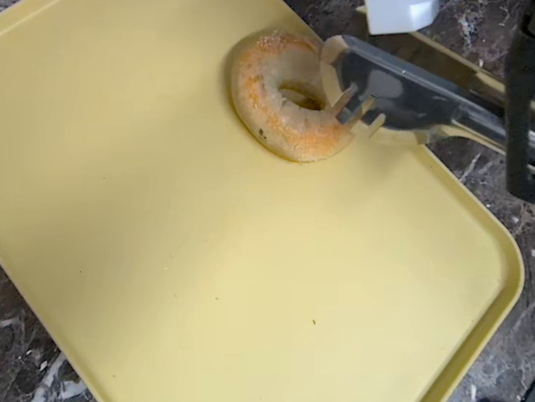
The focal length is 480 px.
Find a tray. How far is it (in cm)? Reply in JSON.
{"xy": [273, 307], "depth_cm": 31.4}
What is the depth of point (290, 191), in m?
0.346
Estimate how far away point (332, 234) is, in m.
0.339
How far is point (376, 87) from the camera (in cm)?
28.6
